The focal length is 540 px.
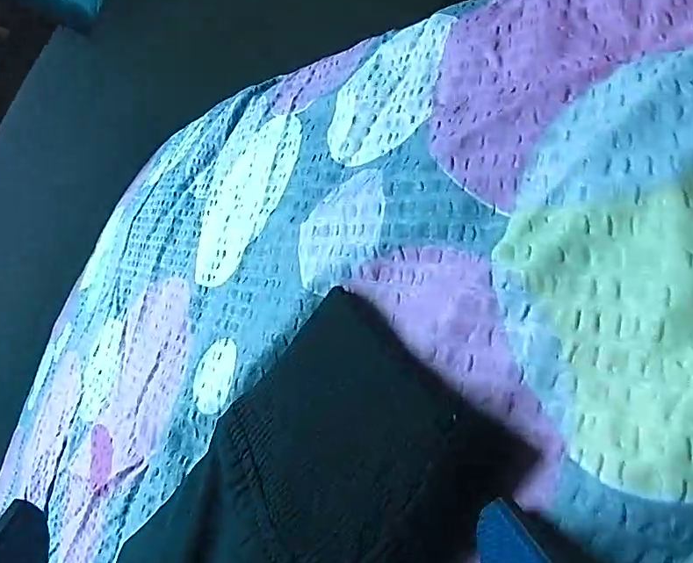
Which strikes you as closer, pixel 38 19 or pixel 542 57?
pixel 542 57

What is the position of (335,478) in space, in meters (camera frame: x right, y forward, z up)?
(-0.002, 0.139, -0.053)

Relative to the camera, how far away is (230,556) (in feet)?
0.524

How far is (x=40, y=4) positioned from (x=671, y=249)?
2.944 ft

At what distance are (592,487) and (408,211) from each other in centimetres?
10.5

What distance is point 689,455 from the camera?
83 mm

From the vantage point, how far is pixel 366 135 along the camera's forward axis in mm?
224

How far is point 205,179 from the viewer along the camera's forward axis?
1.237 feet

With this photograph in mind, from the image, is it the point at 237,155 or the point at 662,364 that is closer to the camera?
the point at 662,364

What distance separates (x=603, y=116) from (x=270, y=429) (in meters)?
0.137

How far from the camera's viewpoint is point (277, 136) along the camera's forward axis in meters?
0.306

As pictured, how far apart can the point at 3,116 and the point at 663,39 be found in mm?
840

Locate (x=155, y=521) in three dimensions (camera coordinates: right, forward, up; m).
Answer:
(-0.086, 0.218, -0.109)

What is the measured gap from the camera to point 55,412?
0.444 meters

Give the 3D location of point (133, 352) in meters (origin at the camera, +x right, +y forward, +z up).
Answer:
(-0.143, 0.341, -0.046)

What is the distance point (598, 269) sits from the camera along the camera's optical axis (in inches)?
4.48

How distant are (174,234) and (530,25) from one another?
0.939 ft

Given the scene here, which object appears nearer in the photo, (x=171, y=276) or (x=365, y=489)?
(x=365, y=489)

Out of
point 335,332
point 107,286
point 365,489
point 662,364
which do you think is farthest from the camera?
point 107,286

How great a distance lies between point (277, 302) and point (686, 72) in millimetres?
172

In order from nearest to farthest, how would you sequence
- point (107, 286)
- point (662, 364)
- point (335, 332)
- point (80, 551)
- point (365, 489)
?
point (662, 364)
point (365, 489)
point (335, 332)
point (80, 551)
point (107, 286)

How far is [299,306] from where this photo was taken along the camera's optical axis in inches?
8.11

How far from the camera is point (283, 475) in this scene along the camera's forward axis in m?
0.155
